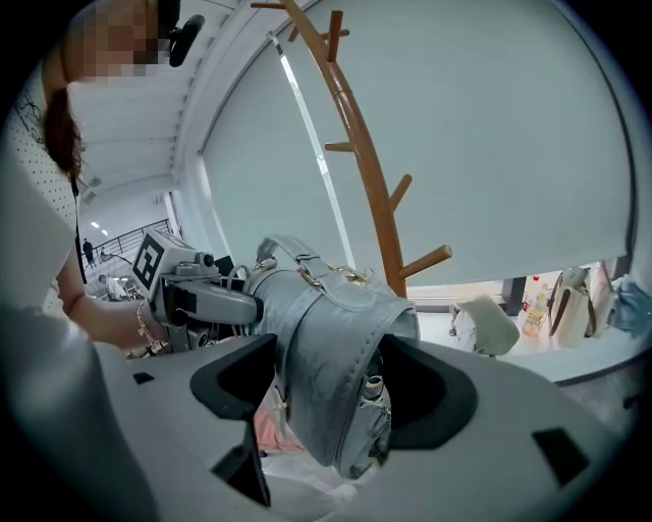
Is the coat rack @ (357, 154) located more distant from the camera compared to the spot at pixel (445, 240)? Write 1 for yes and 0 for no.
0
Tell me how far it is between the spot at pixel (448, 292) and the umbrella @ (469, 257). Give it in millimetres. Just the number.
no umbrella visible
